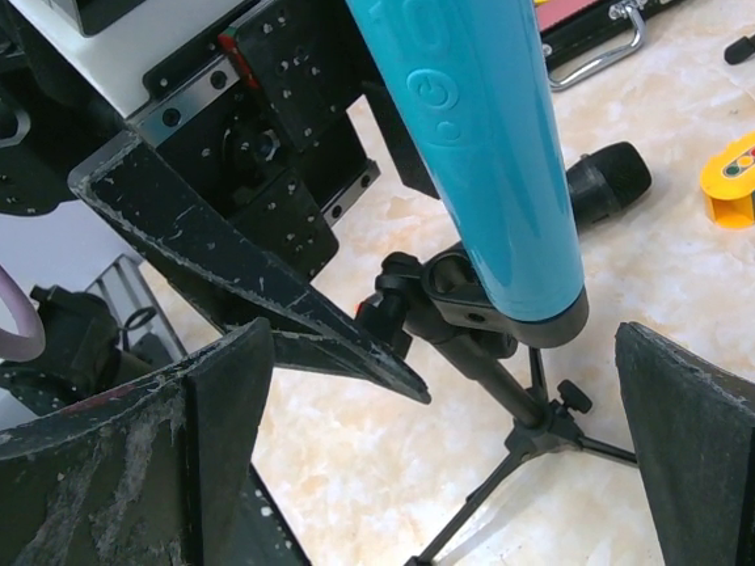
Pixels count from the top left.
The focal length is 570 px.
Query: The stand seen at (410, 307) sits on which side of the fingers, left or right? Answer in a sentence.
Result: The side of the gripper that the stand seen at (410, 307) is on is the left.
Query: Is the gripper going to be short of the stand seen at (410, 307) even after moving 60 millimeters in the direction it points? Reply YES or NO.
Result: NO.
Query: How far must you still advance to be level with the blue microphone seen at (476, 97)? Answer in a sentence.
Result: The gripper's remaining advance to be level with the blue microphone seen at (476, 97) is 1.6 centimeters.
